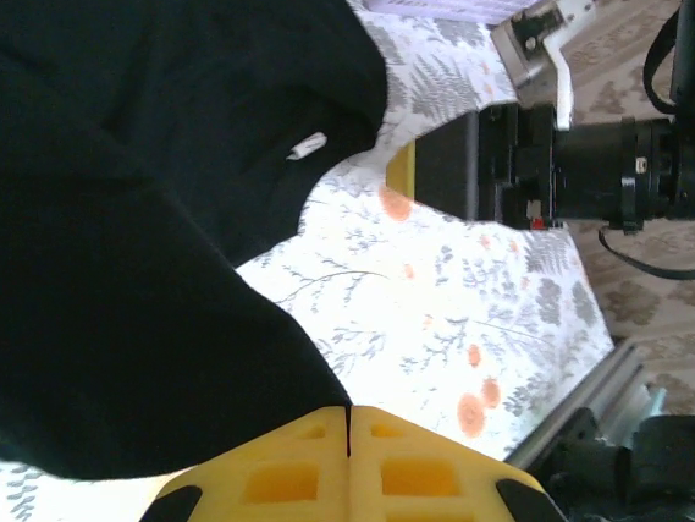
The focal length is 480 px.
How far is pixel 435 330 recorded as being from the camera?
42.2cm

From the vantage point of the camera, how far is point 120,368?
16.1 cm

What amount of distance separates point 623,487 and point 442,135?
0.353 meters

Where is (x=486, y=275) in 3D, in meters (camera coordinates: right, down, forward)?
(0.146, 0.015, 0.501)

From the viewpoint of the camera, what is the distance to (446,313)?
44.0 centimetres

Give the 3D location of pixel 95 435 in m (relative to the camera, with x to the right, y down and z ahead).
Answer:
(-0.089, 0.062, 0.166)

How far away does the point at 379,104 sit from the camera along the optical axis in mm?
438

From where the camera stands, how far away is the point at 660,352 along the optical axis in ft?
2.213

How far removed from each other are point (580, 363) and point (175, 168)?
522mm

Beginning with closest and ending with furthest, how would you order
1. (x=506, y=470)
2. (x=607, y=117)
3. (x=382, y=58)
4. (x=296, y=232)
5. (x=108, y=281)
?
(x=506, y=470)
(x=108, y=281)
(x=296, y=232)
(x=382, y=58)
(x=607, y=117)

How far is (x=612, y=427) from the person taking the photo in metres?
0.578

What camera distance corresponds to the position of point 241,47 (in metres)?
0.347

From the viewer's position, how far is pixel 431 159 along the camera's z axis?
0.264 m

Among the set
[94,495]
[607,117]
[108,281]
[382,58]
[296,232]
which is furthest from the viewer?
[607,117]

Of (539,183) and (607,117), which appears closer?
(539,183)

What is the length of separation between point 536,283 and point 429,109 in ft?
0.786

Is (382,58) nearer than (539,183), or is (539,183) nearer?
(539,183)

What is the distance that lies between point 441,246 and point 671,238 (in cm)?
37.8

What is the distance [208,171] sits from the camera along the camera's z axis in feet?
1.019

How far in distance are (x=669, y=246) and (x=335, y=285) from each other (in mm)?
517

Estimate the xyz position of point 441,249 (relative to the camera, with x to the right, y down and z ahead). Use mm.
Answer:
(91, -11, 462)

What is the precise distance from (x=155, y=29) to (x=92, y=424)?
9.17 inches

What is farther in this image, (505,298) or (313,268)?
(505,298)
